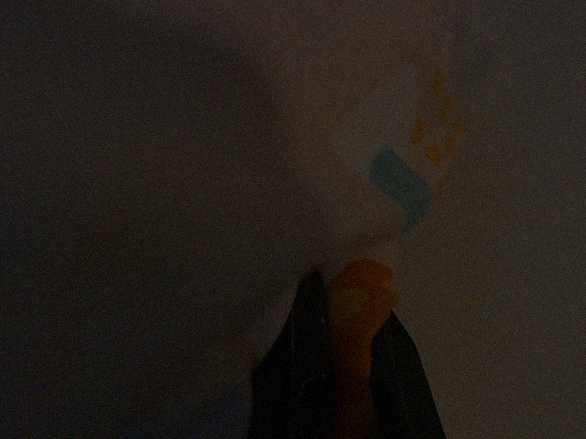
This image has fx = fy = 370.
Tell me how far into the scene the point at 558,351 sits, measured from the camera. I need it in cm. 20.9 cm
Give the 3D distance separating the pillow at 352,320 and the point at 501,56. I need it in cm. 29.6 cm
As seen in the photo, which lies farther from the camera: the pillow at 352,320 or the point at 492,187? The point at 492,187
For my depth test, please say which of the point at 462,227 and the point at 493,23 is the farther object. The point at 493,23
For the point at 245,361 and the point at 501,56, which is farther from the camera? The point at 501,56
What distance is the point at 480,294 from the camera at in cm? 21.8 cm
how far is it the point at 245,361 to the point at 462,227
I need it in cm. 18.8 cm
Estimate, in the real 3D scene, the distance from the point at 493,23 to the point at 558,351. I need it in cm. 24.8 cm
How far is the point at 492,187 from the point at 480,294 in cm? 6.9 cm
